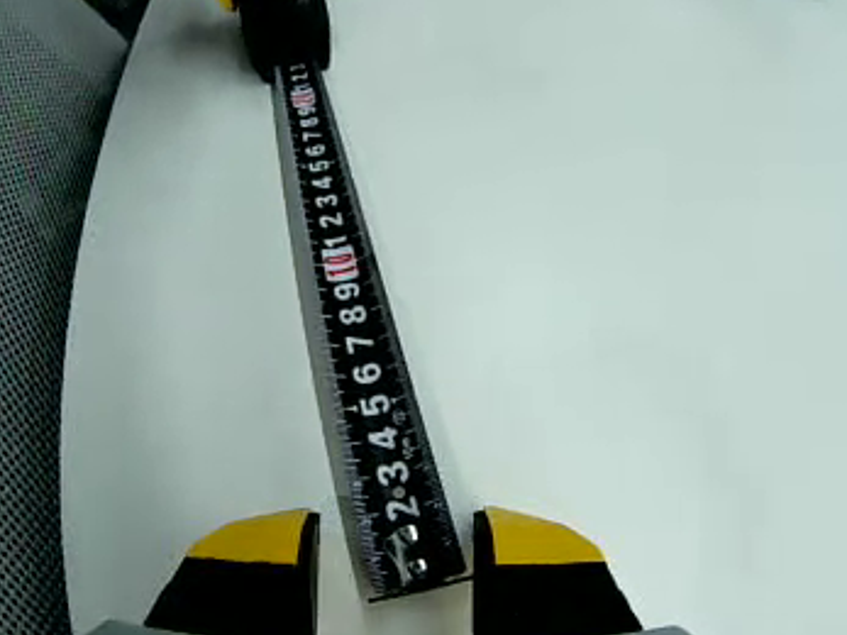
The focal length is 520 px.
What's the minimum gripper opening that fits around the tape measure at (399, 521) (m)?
0.027 metres.

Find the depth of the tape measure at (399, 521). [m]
0.122 metres.

